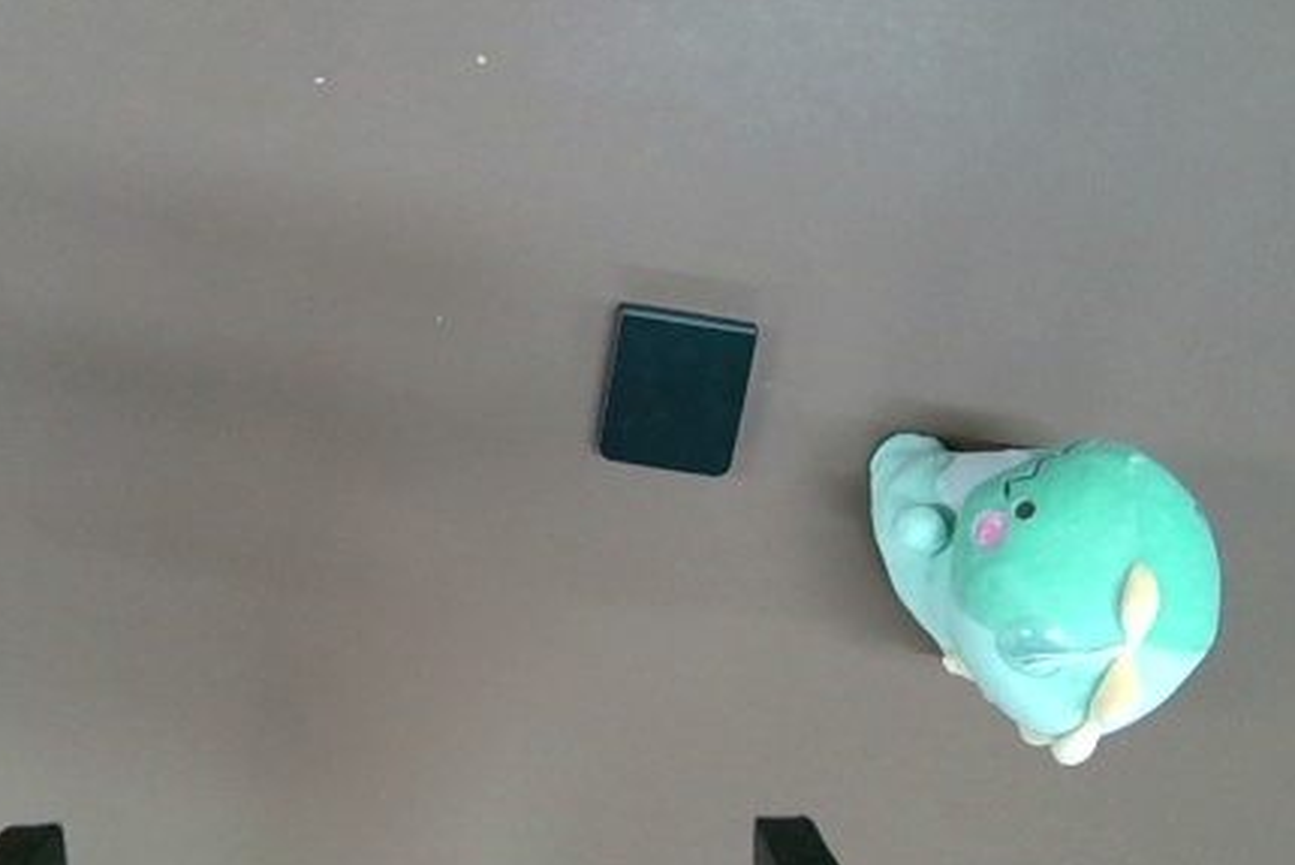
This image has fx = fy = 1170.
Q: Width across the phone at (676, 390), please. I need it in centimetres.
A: My estimate is 7.4 cm.
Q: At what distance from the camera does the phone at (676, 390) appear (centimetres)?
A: About 61.5 cm from the camera.
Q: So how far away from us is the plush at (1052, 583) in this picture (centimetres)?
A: Approximately 45.6 cm.
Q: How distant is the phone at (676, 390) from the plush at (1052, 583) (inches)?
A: approx 8.5 in
